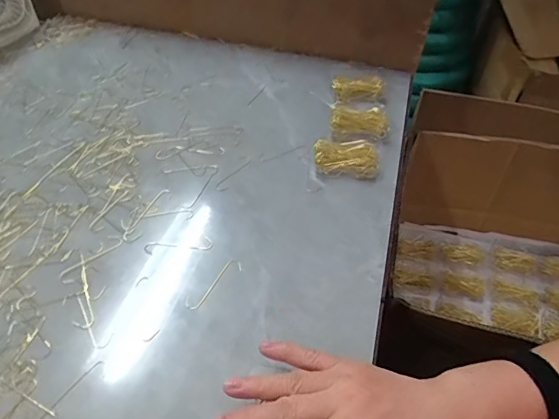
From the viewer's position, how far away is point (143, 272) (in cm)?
40.5

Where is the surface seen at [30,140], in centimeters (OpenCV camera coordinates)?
(-29.0, -8.0, 53.6)

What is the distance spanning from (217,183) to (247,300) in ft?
0.496

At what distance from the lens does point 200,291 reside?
396 millimetres

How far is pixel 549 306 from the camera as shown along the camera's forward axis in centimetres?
73.7

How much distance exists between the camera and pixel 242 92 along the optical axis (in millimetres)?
624

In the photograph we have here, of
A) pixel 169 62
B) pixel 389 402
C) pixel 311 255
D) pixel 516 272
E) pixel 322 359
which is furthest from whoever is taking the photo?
pixel 516 272

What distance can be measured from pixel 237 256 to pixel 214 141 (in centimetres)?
17.8

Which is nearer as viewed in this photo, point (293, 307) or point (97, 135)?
point (293, 307)

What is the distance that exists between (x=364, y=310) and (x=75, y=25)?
27.02 inches

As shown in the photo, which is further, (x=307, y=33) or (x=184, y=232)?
(x=307, y=33)

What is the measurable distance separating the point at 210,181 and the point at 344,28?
0.352m

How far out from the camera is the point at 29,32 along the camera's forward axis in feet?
2.417

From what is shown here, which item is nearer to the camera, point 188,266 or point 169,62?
point 188,266

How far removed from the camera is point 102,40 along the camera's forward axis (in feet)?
2.390

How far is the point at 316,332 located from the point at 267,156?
0.237 meters

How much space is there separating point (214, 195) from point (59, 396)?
0.227 m

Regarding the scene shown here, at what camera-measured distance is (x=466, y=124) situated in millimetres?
1268

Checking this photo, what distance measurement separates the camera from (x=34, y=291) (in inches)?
15.54

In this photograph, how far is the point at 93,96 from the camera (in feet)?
1.995

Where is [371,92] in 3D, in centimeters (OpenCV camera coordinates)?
(12.5, -15.9, 60.3)

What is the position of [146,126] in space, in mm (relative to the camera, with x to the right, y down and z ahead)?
(-164, -102, 564)

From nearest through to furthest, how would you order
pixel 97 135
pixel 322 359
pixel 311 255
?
pixel 322 359, pixel 311 255, pixel 97 135
